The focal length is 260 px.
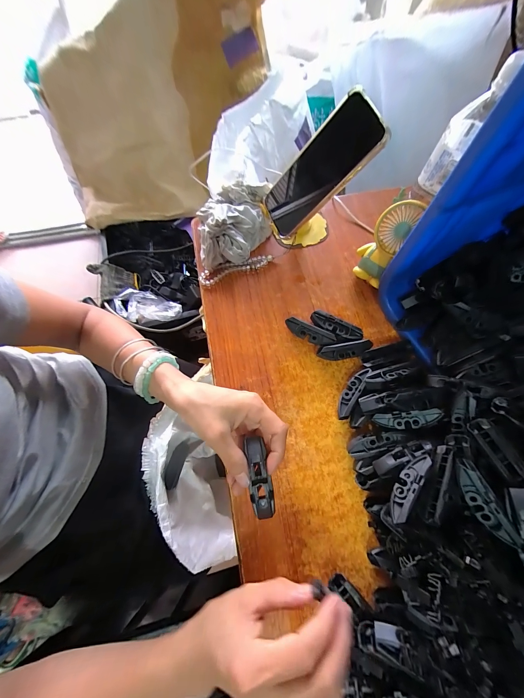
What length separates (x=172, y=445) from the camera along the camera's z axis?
1.408ft

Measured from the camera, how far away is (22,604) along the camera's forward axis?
490 millimetres

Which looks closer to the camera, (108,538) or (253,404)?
(253,404)

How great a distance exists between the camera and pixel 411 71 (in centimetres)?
67.3

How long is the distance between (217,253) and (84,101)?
776mm

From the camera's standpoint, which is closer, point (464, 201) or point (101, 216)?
point (464, 201)

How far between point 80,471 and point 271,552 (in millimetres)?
249

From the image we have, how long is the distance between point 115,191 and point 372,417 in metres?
0.96

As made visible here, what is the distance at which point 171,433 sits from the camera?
0.41 meters

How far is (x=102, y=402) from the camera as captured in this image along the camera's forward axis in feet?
1.24

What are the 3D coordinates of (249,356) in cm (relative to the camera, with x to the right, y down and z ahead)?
(-1.7, 1.0, 35.6)

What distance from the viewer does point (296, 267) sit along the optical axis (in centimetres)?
40.9

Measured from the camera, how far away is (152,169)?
2.586ft

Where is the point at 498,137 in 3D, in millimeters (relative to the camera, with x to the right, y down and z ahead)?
(172, -154, 191)

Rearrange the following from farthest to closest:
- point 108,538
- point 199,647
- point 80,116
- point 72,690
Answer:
point 80,116
point 108,538
point 72,690
point 199,647

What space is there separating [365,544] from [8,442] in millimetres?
351

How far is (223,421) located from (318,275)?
26.8 centimetres

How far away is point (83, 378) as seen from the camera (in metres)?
0.37

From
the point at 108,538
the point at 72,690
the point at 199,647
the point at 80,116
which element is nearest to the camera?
the point at 199,647

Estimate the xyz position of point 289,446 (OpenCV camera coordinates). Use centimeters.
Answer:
(3.3, 11.6, 31.4)

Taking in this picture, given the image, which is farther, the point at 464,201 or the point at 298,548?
the point at 298,548

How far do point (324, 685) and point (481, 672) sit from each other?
0.421 ft

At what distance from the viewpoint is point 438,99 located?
0.76 meters
